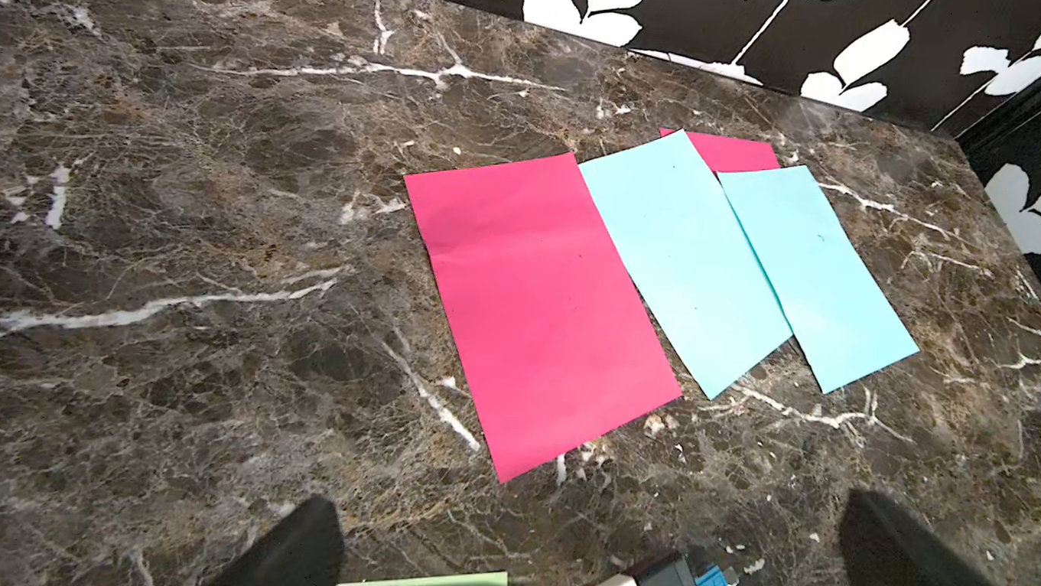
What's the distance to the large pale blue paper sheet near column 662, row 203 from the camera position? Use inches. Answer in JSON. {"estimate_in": 18.6}
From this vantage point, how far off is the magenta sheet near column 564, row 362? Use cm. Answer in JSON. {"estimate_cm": 35.5}
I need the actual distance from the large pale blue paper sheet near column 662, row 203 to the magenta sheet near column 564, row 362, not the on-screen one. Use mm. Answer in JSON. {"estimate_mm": 179}
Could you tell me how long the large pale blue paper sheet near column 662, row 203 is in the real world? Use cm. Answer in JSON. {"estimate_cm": 21.1}
